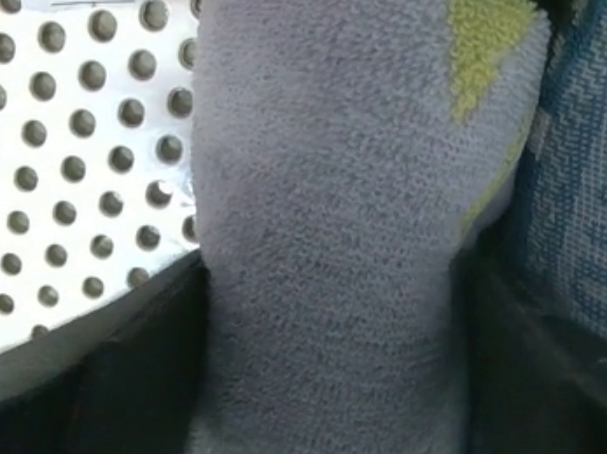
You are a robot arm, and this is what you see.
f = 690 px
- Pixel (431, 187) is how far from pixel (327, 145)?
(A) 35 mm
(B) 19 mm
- (B)
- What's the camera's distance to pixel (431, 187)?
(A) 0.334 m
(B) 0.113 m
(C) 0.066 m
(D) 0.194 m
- (B)
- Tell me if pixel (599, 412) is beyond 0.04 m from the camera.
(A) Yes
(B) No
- (A)
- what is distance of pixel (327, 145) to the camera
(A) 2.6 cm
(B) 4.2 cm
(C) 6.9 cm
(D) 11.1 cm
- (D)
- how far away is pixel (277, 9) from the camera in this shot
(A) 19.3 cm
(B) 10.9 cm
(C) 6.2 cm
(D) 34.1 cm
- (B)
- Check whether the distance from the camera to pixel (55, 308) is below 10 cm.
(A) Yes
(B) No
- (B)
